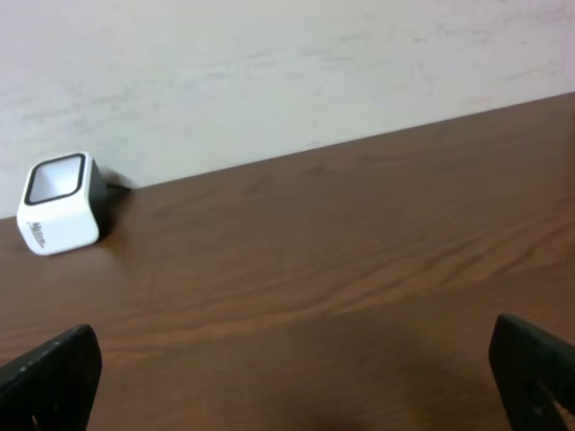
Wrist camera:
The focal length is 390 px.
Which of point [568, 61] and point [504, 310] is at the front, depth-wise?
Answer:
point [504, 310]
Which of point [562, 200] and point [255, 208] is at the front, depth-wise?
Answer:
point [562, 200]
Tell me the distance from the camera to point [494, 19]. [millimetres]
Answer:
540
What's the distance to point [110, 147] from the camera position, in millimetres?
Answer:
574
I want to know how far point [320, 157] is from the camera. [millimetres]
Answer:
571
If you stretched a string from point [568, 61] straight to point [255, 208], how long would it be, in millimetres?
Answer:
524
Report the point-to-point distance between point [320, 157] and point [494, 19]. [millimetres]
Answer:
309
